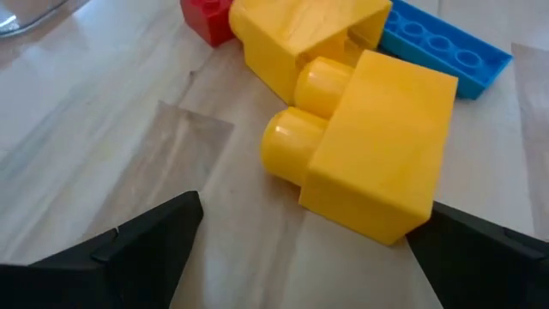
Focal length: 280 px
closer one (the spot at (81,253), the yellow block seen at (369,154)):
spot at (81,253)
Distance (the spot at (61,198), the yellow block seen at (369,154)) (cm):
11.3
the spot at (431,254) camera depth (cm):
8.7
